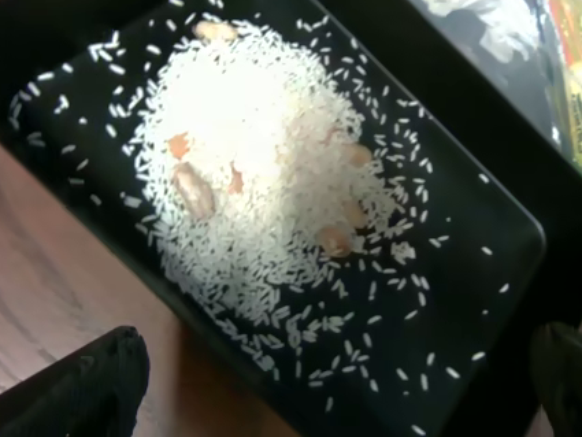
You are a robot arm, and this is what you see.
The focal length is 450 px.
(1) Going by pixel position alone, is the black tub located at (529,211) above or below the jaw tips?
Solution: above
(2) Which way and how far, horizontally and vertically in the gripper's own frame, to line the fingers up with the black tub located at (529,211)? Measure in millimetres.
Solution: 116 millimetres right; 55 millimetres down
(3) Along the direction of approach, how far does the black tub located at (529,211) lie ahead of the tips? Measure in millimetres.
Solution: 163 millimetres
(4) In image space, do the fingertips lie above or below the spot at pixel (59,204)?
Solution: below
